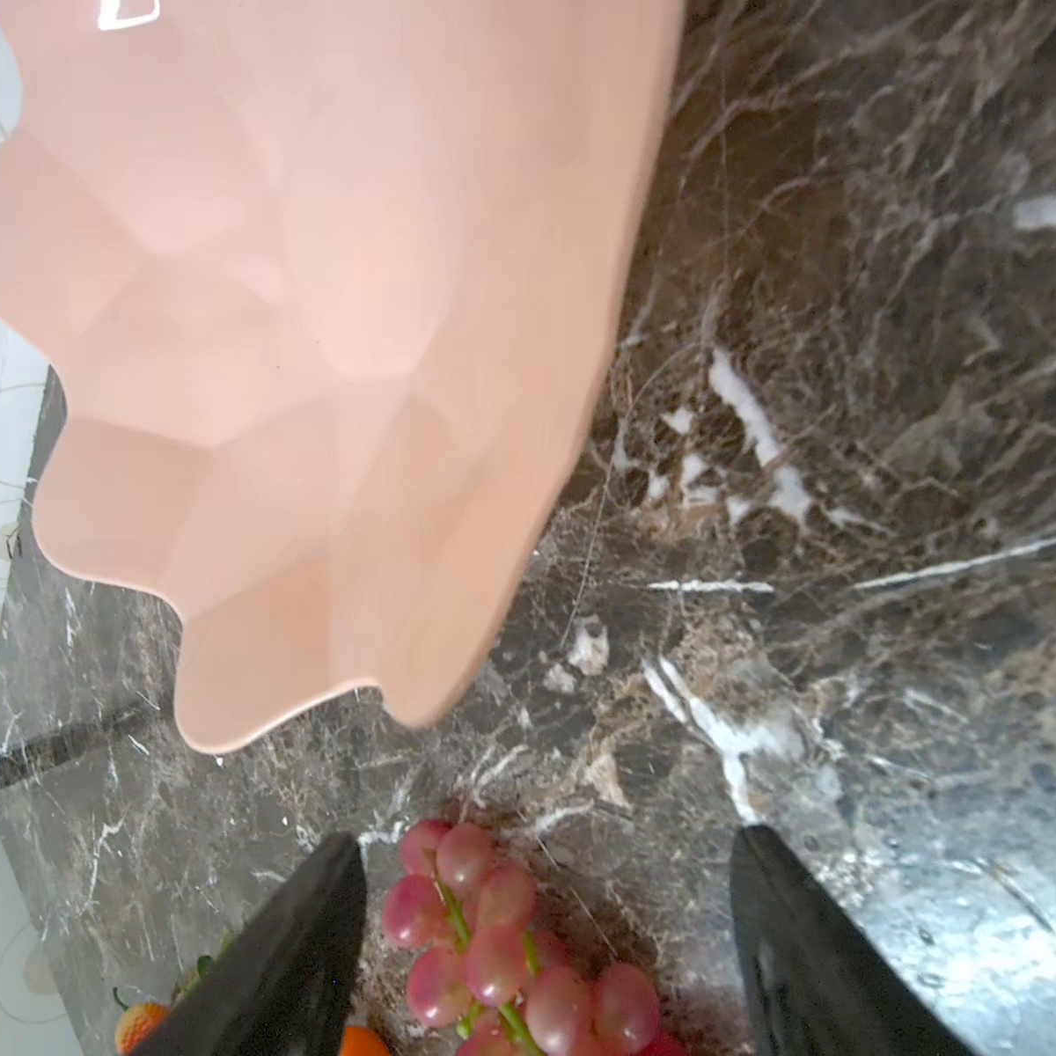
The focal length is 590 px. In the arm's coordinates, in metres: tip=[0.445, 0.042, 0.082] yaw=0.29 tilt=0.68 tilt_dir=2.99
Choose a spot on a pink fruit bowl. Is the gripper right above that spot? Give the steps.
Pink fruit bowl: pixel (327, 319)
Where the gripper would land: (702, 693)
Error right in the image: about -0.135 m
Error up in the image: about 0.091 m
Image right, in the arm's axes = (cos(yaw), sin(yaw)) = (cos(0.29), sin(0.29)) = (0.958, 0.286)
Image up, in the arm's axes = (-sin(yaw), cos(yaw)) = (-0.286, 0.958)
Move = error right * image right + error up * image up = -0.135 * (0.958, 0.286) + 0.091 * (-0.286, 0.958) = (-0.155, 0.049) m
Goal = tip + move = (0.445, 0.042) + (-0.155, 0.049) = (0.290, 0.091) m
Length of the move = sqrt((-0.155)^2 + 0.049^2) = 0.163 m
Lined up (within 0.02 m)? 0.163 >= 0.02, so no
